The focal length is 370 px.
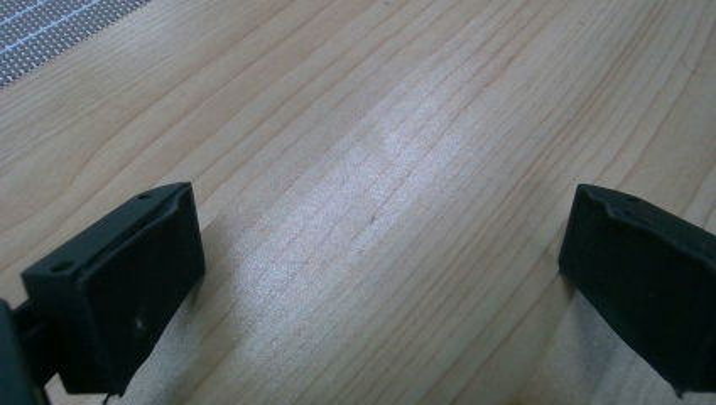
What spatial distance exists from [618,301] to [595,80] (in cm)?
8.3

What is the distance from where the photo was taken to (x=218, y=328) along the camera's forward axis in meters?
0.091

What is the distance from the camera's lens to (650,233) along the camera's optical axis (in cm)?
6.4

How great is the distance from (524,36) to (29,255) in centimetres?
16.6

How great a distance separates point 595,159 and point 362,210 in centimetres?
7.3

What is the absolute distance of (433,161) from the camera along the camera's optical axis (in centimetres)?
10.9

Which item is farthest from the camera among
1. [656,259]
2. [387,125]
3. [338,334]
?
[387,125]

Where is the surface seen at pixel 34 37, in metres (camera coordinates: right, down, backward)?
(-0.110, -0.056, -0.124)

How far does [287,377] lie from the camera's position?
0.087 meters

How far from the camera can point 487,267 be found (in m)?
0.097

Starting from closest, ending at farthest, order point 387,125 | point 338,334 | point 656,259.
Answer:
point 656,259 → point 338,334 → point 387,125

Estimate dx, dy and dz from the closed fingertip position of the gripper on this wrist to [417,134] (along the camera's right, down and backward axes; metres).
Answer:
(0.009, -0.023, -0.001)

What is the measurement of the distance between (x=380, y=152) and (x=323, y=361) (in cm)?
6.0

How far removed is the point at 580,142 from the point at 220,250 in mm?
111

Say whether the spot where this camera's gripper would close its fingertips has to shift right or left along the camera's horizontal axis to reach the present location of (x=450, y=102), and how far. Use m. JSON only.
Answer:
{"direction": "right", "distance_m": 0.020}

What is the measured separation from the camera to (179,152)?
0.109 meters

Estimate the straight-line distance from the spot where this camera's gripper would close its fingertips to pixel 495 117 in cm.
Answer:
4.4

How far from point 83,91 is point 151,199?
0.074 m

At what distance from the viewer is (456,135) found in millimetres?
113

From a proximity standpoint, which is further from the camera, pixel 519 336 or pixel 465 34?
pixel 465 34

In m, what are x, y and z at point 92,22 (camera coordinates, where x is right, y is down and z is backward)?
(-0.093, -0.063, -0.127)

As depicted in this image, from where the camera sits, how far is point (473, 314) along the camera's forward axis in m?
0.093

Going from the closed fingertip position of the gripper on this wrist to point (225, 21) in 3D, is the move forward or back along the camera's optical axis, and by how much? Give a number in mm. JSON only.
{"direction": "forward", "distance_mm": 18}

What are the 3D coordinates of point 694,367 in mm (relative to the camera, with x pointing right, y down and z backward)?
(53, 26, -58)

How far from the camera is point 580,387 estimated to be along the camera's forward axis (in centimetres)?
8.7

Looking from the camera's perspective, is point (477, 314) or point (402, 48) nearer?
point (477, 314)

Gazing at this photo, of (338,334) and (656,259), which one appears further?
(338,334)
